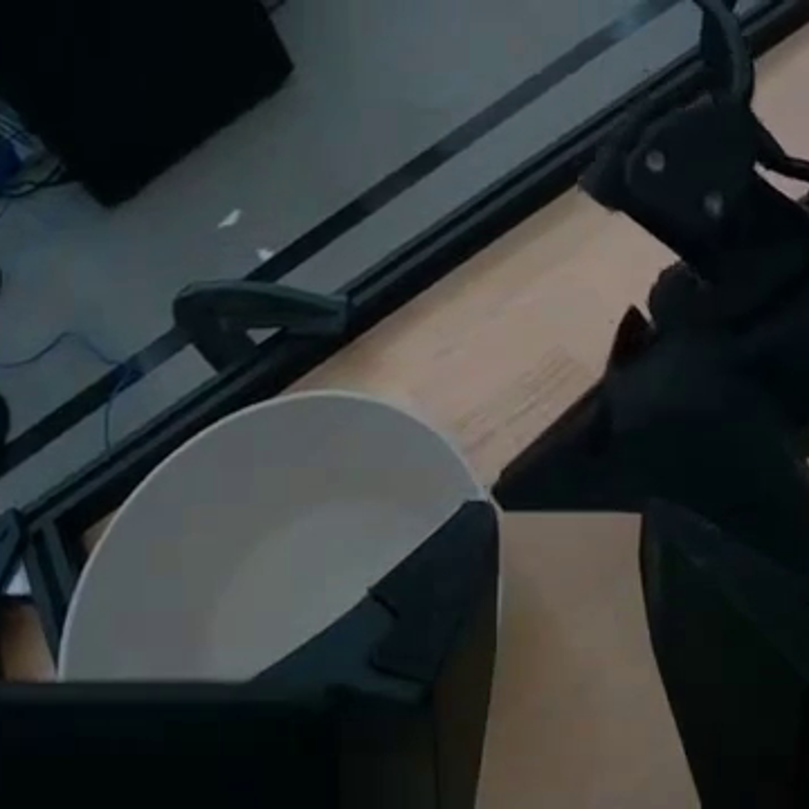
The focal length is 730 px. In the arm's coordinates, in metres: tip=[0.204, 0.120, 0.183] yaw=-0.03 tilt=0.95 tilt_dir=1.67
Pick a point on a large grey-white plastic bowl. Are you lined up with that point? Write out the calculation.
Large grey-white plastic bowl: at (284, 508)
Going straight down, the gripper lands at: (635, 751)
Error right in the image ≈ -0.150 m
Error up in the image ≈ 0.105 m
Image right, in the arm's axes = (cos(yaw), sin(yaw)) = (cos(-0.03), sin(-0.03)) = (1.000, -0.030)
Image up, in the arm's axes = (-sin(yaw), cos(yaw)) = (0.030, 1.000)
Move = error right · image right + error up · image up = -0.150 · (1.000, -0.030) + 0.105 · (0.030, 1.000) = (-0.147, 0.110) m
Goal = tip + move = (0.204, 0.120) + (-0.147, 0.110) = (0.057, 0.230) m
Distance to move = √((-0.147)² + 0.110²) = 0.184 m
Lined up (within 0.02 m)? 0.184 ≥ 0.02, so no
